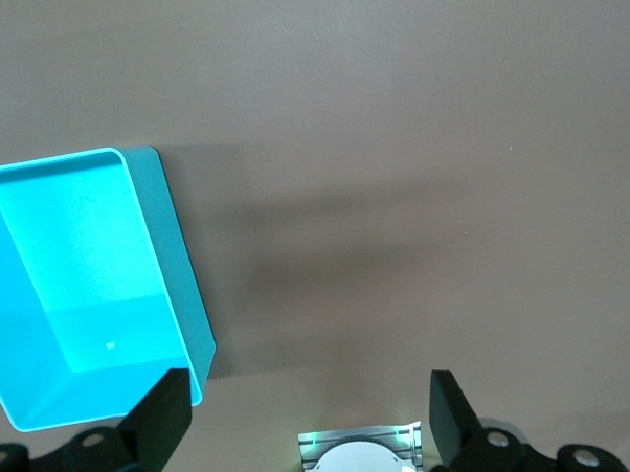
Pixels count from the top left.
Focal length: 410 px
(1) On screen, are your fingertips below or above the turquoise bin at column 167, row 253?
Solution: below
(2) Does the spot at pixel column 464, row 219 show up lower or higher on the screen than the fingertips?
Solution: higher
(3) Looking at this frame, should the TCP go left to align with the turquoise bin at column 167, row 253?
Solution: yes
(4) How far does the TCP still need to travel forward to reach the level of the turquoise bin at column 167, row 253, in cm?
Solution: 30.0 cm
